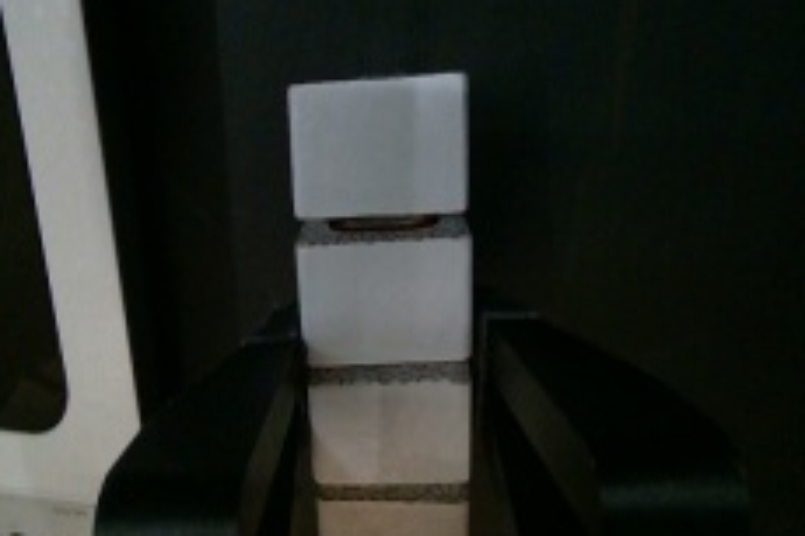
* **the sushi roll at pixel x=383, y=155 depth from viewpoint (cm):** 10.9
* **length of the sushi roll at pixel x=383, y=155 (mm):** 34
